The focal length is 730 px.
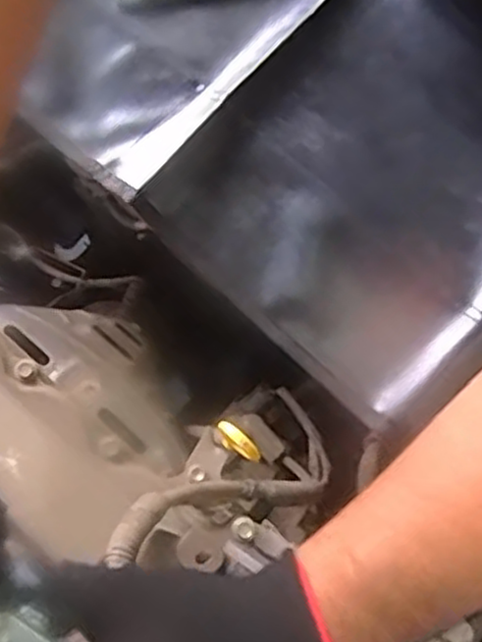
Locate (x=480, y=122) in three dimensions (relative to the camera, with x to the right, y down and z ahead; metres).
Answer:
(0.176, -0.146, 0.544)

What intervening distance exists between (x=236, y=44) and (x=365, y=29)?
10.0cm

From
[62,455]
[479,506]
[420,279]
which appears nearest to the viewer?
[479,506]

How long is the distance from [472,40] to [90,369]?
1.286ft

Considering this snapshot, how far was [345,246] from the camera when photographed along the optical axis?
0.522m

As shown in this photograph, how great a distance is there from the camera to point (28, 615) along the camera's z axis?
0.322m

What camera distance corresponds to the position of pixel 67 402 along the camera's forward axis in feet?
1.614

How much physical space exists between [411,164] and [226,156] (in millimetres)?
137

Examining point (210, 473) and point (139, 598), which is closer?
point (139, 598)

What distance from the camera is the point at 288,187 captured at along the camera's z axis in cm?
52.0

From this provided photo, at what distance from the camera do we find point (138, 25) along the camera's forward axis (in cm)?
53.5

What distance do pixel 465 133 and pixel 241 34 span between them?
0.593 ft

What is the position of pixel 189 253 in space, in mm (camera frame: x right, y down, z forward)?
(-35, -46, 500)

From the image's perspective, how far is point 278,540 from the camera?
50.2 centimetres

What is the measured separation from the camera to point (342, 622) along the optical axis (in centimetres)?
30.4

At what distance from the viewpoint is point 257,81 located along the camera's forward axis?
0.523m

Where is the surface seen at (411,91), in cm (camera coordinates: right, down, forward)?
(12.6, -17.0, 54.5)

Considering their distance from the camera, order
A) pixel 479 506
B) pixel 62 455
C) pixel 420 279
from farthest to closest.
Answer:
1. pixel 420 279
2. pixel 62 455
3. pixel 479 506

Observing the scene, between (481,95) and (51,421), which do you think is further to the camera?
(481,95)

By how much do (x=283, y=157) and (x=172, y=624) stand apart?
32.2cm

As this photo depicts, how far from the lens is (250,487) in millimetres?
504

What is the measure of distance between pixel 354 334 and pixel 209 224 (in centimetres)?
12.7

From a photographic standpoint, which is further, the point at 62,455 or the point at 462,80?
the point at 462,80
